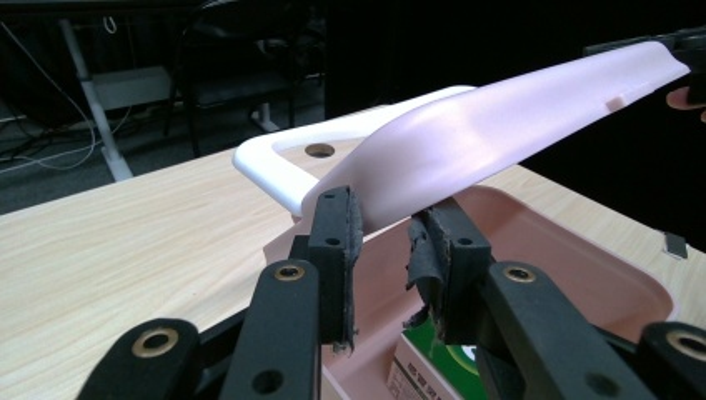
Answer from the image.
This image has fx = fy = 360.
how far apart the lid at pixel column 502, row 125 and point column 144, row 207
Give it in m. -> roughly 0.467 m
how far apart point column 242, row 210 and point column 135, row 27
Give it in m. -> roughly 1.620 m
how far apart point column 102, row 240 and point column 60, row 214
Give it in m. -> roughly 0.084 m
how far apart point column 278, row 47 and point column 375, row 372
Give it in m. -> roughly 1.473 m
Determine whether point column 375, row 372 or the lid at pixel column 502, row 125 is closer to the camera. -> the lid at pixel column 502, row 125
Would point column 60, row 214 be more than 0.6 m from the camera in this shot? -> no
